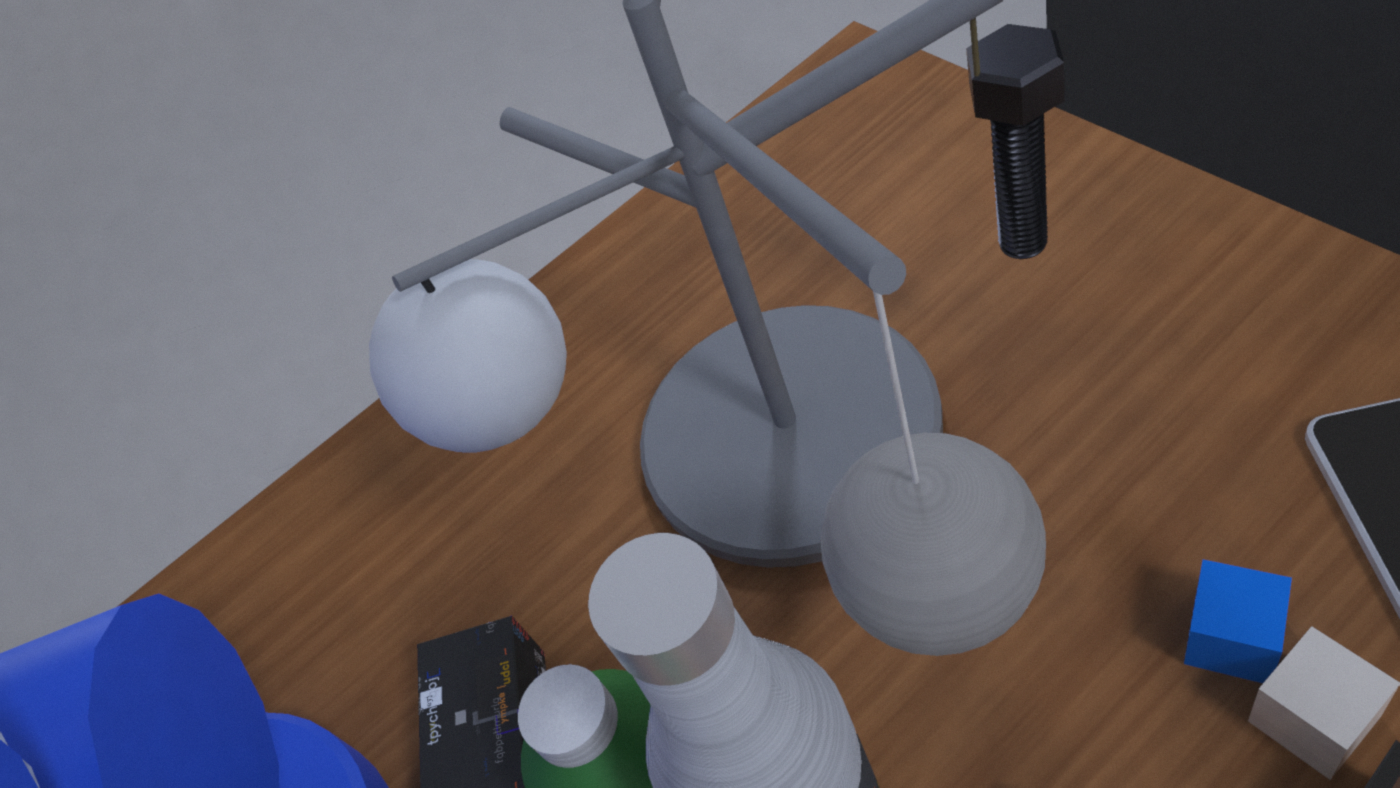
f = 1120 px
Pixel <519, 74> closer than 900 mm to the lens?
no
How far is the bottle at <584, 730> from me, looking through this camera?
357 mm
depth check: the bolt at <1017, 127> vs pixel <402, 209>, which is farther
pixel <402, 209>
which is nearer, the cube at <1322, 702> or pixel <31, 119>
the cube at <1322, 702>
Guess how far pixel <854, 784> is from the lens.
323 mm
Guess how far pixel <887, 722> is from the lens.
454 mm
